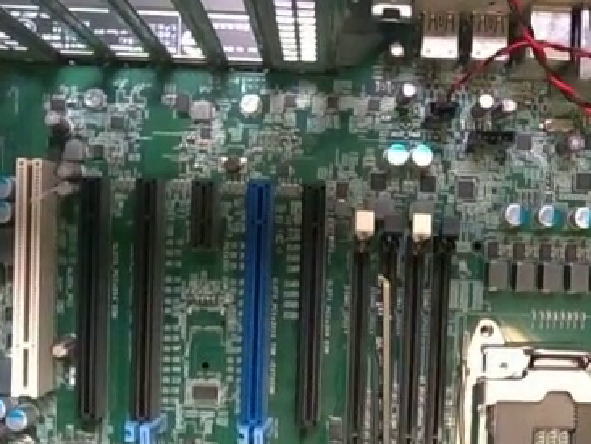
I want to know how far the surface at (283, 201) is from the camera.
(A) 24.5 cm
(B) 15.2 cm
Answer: A
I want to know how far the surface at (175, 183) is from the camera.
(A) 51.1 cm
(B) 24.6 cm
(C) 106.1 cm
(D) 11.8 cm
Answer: B
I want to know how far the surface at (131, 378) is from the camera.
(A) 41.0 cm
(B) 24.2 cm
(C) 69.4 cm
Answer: B
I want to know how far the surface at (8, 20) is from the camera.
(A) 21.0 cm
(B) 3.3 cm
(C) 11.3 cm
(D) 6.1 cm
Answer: A
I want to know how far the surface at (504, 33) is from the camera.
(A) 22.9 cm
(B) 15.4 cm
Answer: A
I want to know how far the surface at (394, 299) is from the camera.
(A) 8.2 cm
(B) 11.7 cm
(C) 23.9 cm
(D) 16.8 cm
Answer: C
